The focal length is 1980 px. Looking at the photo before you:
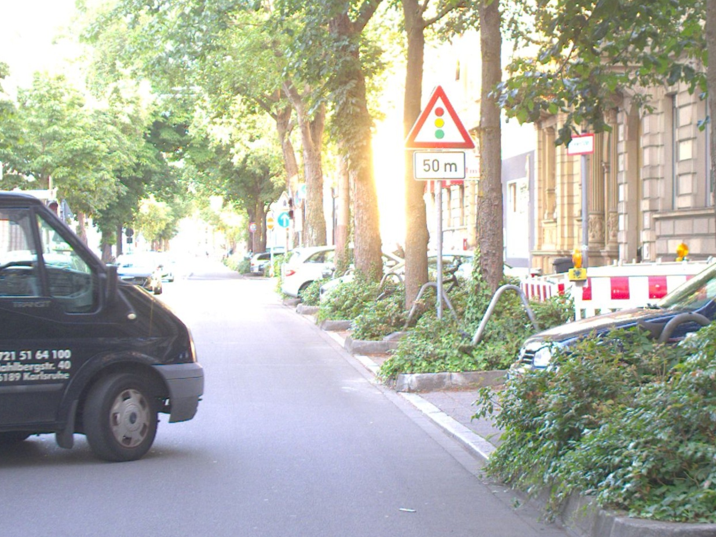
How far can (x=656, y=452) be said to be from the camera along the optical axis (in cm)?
1044

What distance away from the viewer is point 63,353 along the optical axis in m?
13.8

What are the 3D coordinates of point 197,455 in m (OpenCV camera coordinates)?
(-1.22, 1.41, 15.10)

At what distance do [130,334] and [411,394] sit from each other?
25.1 ft

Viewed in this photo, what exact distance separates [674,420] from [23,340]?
491 centimetres

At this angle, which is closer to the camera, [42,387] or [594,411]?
[594,411]

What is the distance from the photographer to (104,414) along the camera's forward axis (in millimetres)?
14355

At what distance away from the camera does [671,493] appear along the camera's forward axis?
34.0ft

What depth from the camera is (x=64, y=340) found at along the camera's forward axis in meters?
13.7

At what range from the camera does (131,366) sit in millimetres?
14014

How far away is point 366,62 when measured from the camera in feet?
118

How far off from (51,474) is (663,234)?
2587cm

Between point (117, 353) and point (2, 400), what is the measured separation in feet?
3.15

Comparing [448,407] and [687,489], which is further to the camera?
[448,407]

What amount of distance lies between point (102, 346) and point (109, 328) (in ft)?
0.45

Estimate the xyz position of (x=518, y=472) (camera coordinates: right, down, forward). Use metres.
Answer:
(1.04, 1.32, 12.96)

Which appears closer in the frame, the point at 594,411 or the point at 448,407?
the point at 594,411

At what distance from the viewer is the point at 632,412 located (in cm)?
1228

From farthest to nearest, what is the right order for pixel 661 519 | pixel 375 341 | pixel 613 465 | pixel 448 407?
pixel 375 341
pixel 448 407
pixel 613 465
pixel 661 519

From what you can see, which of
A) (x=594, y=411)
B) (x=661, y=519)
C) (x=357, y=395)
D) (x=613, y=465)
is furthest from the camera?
(x=357, y=395)

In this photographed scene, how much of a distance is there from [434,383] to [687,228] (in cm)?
1673

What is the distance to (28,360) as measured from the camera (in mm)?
13612

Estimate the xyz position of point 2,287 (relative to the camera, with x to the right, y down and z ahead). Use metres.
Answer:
(-2.42, 0.13, 13.45)
